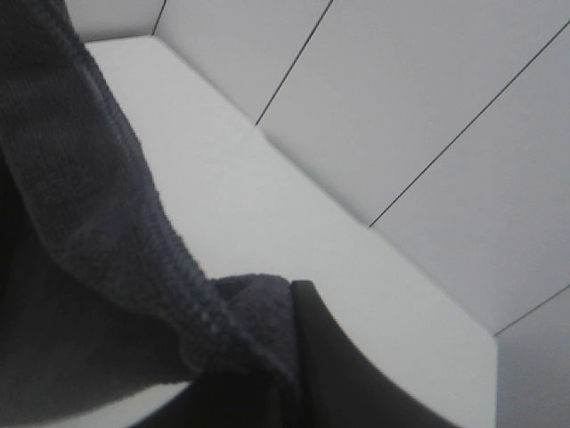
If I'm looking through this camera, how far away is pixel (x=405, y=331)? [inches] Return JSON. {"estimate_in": 28.2}
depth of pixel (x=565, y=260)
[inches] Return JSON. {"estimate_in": 28.0}
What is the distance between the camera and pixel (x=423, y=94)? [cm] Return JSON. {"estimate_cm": 70.6}
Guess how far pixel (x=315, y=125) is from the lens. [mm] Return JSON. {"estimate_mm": 813}
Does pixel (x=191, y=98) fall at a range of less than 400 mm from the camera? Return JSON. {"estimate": false}
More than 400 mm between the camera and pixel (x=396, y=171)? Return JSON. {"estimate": true}
